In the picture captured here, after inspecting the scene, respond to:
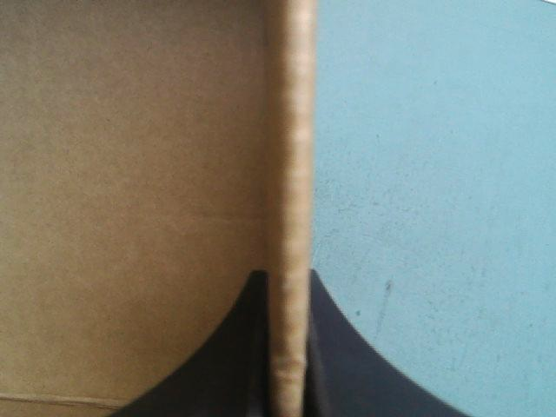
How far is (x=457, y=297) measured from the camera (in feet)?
1.29

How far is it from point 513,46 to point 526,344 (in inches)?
11.96

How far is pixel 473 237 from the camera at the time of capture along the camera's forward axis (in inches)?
16.04

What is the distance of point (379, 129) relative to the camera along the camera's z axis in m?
0.43

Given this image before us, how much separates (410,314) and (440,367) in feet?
0.16

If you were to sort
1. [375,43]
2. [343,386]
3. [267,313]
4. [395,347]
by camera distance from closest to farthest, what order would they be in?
[343,386]
[267,313]
[395,347]
[375,43]

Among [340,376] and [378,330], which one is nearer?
[340,376]

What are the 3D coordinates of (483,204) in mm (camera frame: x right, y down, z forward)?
(199, 15, 417)

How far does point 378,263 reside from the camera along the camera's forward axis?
15.57 inches

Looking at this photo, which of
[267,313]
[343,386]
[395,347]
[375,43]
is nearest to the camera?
[343,386]

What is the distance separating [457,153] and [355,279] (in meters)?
0.16

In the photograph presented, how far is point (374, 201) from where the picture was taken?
1.346 feet

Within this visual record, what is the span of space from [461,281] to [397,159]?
12.7 centimetres

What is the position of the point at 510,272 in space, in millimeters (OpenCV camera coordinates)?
(216, 78, 401)

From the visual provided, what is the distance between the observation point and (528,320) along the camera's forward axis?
391 mm

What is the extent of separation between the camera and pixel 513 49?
0.46m

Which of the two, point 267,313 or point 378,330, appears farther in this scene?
point 378,330

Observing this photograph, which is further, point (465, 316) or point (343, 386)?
point (465, 316)

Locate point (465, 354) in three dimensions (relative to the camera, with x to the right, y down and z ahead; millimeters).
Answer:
(165, 145, 380)

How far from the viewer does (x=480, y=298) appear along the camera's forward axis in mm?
393

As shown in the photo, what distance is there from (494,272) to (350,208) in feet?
0.47

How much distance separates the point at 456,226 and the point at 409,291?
0.257ft

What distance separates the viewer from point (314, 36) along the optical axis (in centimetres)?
44.9
